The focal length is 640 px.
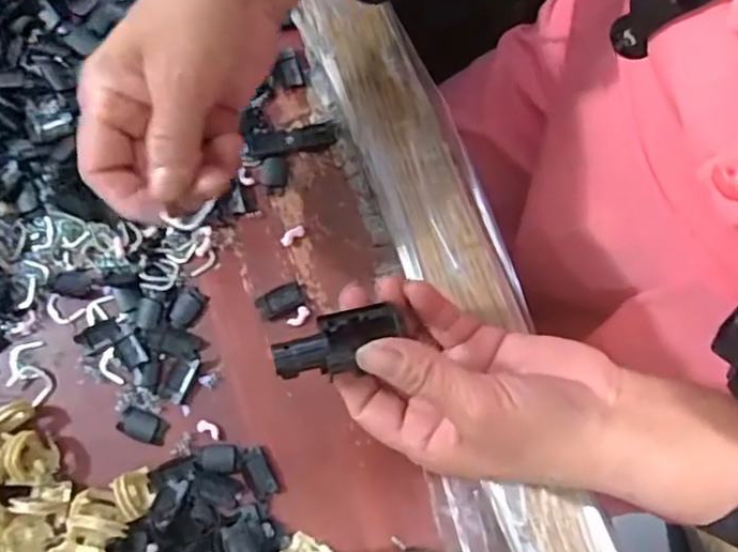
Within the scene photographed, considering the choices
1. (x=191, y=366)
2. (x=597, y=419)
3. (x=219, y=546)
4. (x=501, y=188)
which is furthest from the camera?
(x=501, y=188)

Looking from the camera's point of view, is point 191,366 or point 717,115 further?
point 191,366

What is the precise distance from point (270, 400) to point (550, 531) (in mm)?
144

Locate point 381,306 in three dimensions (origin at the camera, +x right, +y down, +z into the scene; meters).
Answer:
(0.005, 0.013, 0.266)

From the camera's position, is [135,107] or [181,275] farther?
[181,275]

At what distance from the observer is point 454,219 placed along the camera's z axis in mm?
322

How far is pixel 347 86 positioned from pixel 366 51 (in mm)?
22

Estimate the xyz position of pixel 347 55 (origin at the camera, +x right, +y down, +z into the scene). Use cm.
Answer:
(-1.2, -11.9, 34.6)

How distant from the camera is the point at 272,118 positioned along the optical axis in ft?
1.18

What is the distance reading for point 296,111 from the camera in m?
0.36

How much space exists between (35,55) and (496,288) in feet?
0.91

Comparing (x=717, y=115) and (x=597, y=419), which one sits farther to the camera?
(x=597, y=419)

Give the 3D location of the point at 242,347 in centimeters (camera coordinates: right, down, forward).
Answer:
(-6.5, 3.6, 33.0)

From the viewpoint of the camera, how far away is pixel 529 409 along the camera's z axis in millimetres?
231

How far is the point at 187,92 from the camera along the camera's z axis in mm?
251

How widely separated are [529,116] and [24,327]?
1.078 feet

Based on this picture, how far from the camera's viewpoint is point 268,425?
0.32m

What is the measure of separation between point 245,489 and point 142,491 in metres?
0.05

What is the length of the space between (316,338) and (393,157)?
119mm

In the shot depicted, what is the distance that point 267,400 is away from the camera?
1.059 feet

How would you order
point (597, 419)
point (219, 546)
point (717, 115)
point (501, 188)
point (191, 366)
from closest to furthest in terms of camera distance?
point (717, 115), point (597, 419), point (219, 546), point (191, 366), point (501, 188)

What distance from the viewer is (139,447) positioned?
0.32 meters

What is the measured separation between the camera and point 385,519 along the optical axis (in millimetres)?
306
